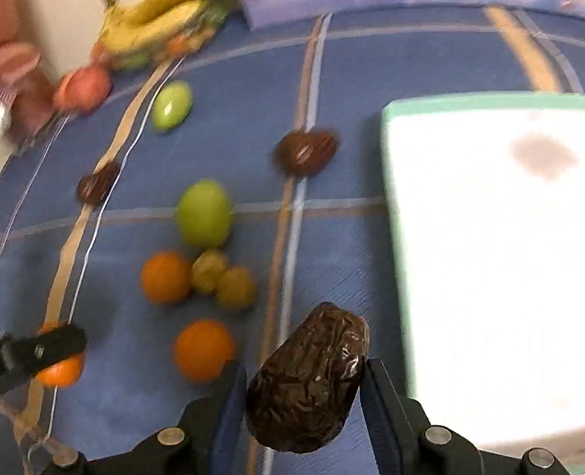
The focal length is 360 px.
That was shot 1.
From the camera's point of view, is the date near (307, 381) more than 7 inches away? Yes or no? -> No
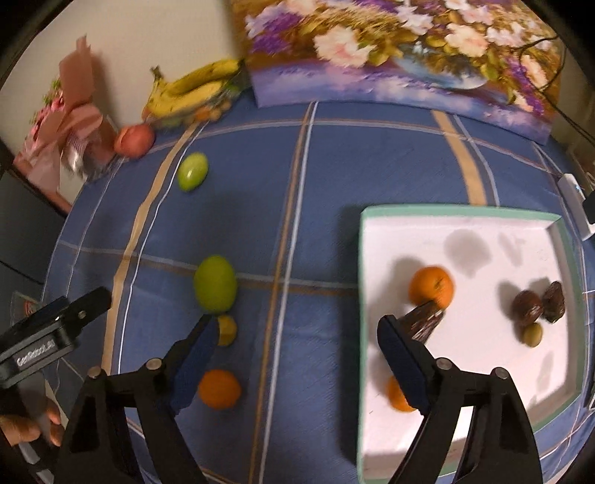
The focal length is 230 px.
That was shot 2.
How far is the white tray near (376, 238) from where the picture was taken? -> Depth: 7.7 inches.
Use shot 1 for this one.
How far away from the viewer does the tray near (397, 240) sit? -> The camera is 6.8 inches from the tray near (397, 240).
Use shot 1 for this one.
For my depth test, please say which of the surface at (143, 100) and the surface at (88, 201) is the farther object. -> The surface at (143, 100) sits farther back.
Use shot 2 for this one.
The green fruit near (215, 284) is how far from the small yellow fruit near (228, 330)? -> About 1.6 inches apart.
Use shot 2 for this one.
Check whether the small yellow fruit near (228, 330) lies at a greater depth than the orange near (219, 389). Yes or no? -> Yes
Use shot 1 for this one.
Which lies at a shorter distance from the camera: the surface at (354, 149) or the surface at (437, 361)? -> The nearer one is the surface at (437, 361).
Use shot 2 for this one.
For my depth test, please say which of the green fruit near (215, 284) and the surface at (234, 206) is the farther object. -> The surface at (234, 206) is the farther one.
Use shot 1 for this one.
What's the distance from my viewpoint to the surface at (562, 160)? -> The camera is 7.5 inches from the surface at (562, 160).
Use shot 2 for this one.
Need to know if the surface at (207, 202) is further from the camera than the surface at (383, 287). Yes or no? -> Yes
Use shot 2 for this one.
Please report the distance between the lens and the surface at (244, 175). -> Looks like 10.1 inches.
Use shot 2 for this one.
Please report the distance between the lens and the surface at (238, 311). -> Roughly 7.7 inches from the viewpoint.
